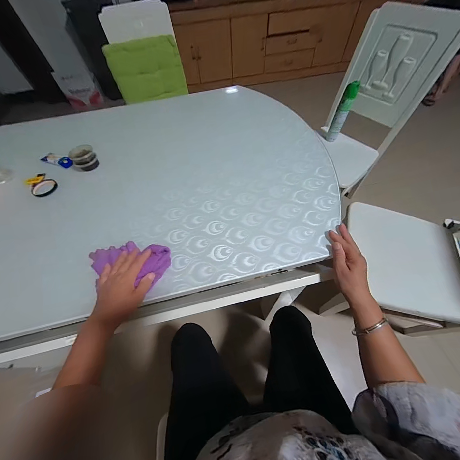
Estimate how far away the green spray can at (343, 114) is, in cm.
104.1
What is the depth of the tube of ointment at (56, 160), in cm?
64.4
